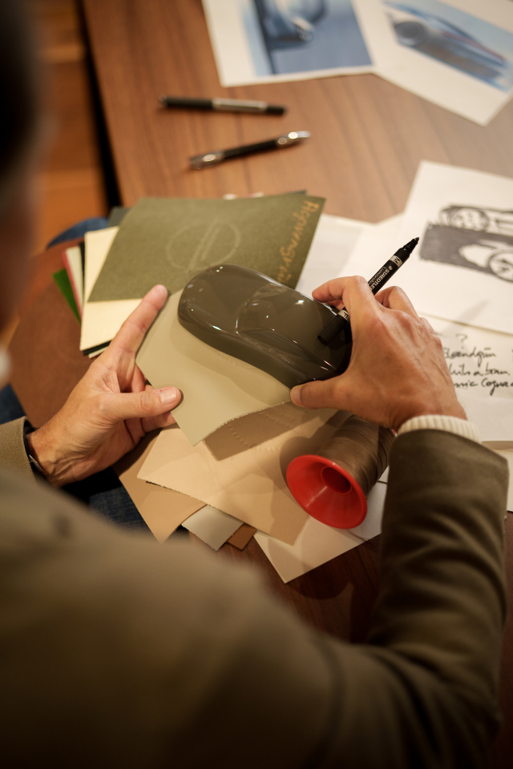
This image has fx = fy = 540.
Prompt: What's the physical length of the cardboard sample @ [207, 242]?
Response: about 20.9 cm

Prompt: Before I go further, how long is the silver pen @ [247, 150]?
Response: about 13.8 cm

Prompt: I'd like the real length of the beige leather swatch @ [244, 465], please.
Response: about 17.1 cm

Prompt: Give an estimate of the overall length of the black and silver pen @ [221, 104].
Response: about 15.0 cm

